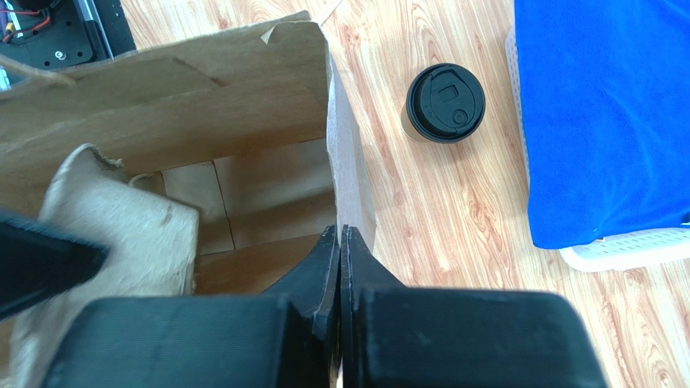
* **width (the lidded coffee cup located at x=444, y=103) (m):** 0.09
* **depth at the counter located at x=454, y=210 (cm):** 48
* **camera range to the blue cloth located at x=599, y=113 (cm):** 36
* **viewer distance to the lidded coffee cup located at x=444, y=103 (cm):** 38
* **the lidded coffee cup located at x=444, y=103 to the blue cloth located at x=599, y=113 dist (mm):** 159
